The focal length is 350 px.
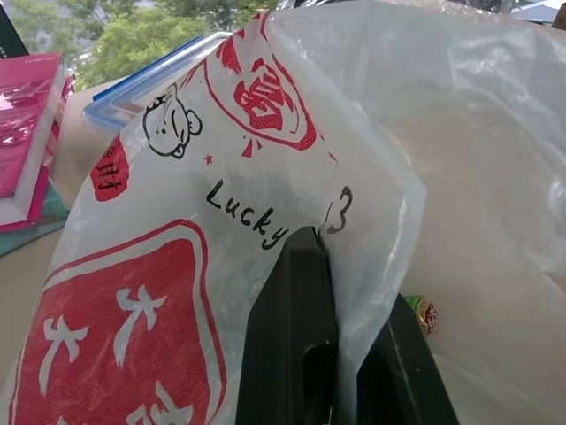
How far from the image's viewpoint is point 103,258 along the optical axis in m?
0.132

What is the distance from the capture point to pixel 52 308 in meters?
0.130

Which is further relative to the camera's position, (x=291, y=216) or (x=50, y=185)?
(x=50, y=185)

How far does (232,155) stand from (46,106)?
33.3 cm

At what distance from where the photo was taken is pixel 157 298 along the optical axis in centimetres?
12.0

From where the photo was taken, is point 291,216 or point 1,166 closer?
point 291,216

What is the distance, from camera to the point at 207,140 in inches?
4.87

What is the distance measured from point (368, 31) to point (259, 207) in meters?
0.063

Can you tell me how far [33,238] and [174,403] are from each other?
0.765 feet

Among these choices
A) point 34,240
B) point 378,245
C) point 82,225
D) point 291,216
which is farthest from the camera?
point 34,240

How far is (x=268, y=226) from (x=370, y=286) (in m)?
0.052

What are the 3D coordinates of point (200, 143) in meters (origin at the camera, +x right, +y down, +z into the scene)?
(-0.030, -0.025, 0.125)

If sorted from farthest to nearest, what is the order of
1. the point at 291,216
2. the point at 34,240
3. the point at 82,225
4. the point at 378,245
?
the point at 34,240
the point at 82,225
the point at 291,216
the point at 378,245

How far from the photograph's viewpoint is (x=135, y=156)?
0.141 metres

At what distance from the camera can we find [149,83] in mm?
370

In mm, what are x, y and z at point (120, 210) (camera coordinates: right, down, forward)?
(-64, -1, 136)

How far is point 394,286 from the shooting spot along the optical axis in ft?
0.201

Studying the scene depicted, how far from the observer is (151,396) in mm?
108

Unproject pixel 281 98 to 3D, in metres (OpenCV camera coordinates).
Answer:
(-0.001, -0.034, 0.105)

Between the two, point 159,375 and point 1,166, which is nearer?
point 159,375

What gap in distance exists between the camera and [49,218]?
11.21 inches

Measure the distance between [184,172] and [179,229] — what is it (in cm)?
2.1

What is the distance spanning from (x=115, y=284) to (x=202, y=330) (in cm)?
4.0
